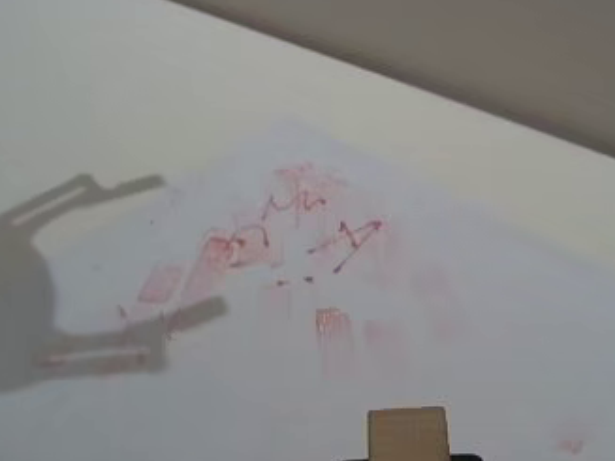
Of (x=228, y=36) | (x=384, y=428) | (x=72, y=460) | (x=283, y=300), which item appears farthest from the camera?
(x=228, y=36)

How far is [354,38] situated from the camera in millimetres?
410

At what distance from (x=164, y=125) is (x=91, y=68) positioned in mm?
73

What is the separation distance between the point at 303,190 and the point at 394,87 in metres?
0.09

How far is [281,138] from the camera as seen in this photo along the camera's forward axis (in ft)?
1.18

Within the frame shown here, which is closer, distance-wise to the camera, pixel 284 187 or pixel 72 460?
pixel 72 460

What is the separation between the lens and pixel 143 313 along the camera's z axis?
28.6 centimetres

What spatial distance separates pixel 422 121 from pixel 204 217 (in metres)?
0.12

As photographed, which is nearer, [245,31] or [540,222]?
[540,222]

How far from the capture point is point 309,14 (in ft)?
1.39

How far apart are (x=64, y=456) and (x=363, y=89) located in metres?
0.23

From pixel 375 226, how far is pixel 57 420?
14.1 centimetres

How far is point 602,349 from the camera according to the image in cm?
25.5

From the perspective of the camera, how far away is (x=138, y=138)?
36.5cm

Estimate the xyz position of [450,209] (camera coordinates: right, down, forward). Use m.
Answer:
(0.062, -0.009, 0.315)

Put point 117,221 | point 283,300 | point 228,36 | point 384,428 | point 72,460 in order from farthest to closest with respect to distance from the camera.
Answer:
point 228,36, point 117,221, point 283,300, point 72,460, point 384,428

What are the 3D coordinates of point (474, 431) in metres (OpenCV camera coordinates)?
(0.056, 0.067, 0.238)

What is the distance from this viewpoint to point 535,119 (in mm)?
360

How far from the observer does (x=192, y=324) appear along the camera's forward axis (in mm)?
280

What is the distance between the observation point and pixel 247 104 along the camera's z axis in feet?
1.25

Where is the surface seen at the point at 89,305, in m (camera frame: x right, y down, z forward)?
(-0.082, 0.029, 0.290)

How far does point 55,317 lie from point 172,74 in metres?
0.17
